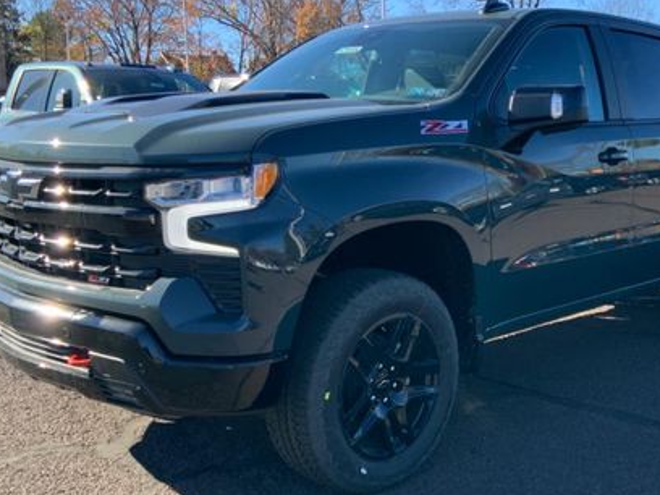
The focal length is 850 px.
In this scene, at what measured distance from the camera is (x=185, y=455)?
388 cm

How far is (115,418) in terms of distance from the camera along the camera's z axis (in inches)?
171

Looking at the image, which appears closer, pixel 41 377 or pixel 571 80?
pixel 41 377

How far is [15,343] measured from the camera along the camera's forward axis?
137 inches

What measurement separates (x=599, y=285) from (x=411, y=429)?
4.94 ft

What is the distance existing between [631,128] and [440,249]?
5.04 ft

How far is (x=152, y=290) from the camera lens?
9.68ft

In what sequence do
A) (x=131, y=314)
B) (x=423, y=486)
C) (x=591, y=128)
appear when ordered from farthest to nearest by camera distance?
1. (x=591, y=128)
2. (x=423, y=486)
3. (x=131, y=314)

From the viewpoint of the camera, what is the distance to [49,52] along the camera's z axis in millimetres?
64254

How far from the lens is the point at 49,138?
338 centimetres

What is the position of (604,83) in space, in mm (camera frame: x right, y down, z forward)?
(1463, -878, 4469)

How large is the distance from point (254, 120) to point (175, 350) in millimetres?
898

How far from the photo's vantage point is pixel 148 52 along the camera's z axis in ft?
160

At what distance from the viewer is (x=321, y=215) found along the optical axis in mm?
3049

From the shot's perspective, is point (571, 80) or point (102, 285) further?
point (571, 80)

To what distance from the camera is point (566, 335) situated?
5.88 m

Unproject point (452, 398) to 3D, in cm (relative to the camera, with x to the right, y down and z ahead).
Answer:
(52, 65, 362)

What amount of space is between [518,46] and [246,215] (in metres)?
1.78

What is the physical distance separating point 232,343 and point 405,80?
5.72 feet

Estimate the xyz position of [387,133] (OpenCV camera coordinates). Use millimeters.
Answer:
(225, -445, 3327)

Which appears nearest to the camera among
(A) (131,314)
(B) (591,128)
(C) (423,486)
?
(A) (131,314)

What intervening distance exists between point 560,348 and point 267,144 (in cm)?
327

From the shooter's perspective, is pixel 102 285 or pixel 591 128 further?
pixel 591 128
